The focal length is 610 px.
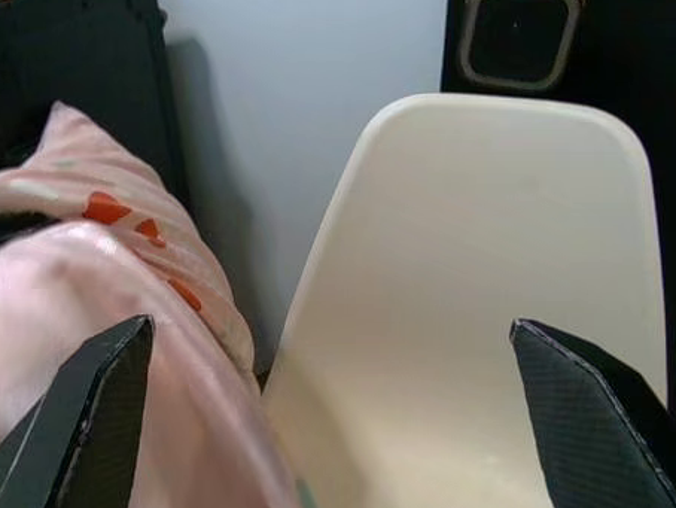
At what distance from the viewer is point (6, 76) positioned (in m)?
0.504

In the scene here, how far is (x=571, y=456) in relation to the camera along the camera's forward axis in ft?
0.309

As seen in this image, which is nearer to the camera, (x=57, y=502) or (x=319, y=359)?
(x=57, y=502)

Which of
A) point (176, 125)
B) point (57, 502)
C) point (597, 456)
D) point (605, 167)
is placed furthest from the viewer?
point (176, 125)

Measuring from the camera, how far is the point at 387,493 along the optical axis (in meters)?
0.543

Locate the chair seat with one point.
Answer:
(463, 490)

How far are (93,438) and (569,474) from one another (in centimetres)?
7.0

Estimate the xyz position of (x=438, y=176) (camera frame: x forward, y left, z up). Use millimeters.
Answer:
(491, -79, 62)

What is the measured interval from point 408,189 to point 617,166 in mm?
151

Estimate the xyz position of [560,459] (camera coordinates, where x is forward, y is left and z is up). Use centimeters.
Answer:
(9.8, -3.5, -3.2)

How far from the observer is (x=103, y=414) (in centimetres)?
8.1

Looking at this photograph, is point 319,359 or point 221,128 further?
point 221,128

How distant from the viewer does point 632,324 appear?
469 mm

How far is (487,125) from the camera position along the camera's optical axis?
1.556 feet

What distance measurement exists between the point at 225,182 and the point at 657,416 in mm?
820

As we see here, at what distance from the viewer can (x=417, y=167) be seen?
493 millimetres

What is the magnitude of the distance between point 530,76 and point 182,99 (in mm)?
503

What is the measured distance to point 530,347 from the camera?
10.8cm
